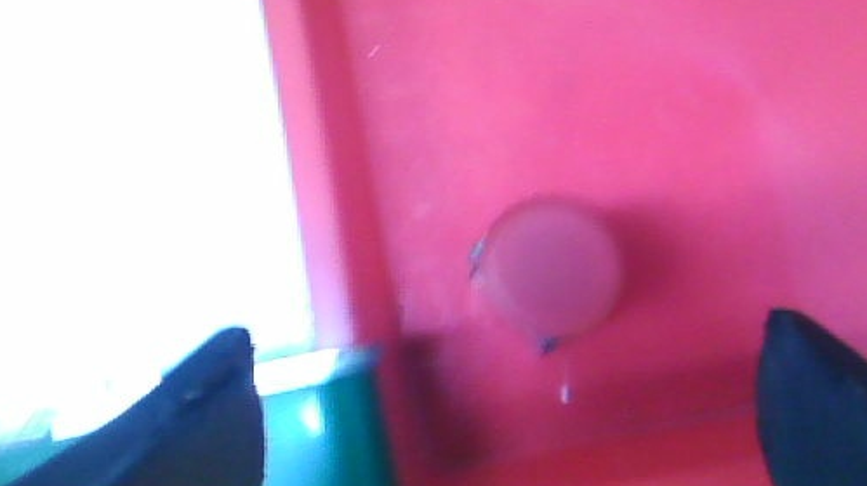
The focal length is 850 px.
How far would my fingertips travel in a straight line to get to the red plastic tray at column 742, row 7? approximately 0.229 m
